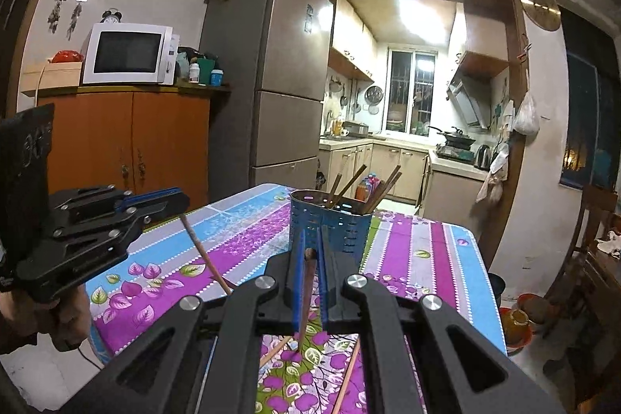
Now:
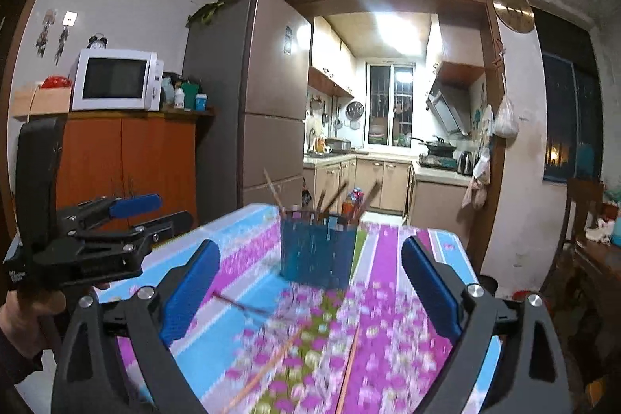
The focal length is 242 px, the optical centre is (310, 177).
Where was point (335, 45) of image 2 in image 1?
[356, 27]
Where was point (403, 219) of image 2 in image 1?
[416, 208]
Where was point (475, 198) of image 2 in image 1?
[490, 193]
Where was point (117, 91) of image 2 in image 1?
[130, 64]
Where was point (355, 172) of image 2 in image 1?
[371, 157]
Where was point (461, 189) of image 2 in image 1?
[477, 183]
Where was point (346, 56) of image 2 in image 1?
[368, 39]
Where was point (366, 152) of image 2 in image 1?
[383, 138]
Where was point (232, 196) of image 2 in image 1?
[244, 174]
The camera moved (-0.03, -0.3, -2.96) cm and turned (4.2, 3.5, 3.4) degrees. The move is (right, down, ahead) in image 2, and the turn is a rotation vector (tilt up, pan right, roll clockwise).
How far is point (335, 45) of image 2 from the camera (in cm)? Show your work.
Match in image 1: (356, 27)
Lens distortion: too large to triangulate
Depth by eye ≈ 259.4 cm
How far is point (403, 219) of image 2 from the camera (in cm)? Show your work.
Match in image 1: (416, 208)
Lens distortion: too large to triangulate
Depth by eye ≈ 301.8 cm
